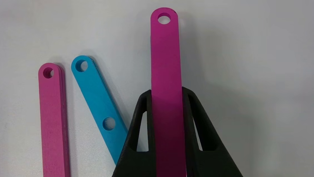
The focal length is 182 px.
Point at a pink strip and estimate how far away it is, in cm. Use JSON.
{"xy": [167, 92], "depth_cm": 12.0}
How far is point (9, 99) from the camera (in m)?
0.155
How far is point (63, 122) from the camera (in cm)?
14.4
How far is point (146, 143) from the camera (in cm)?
14.1
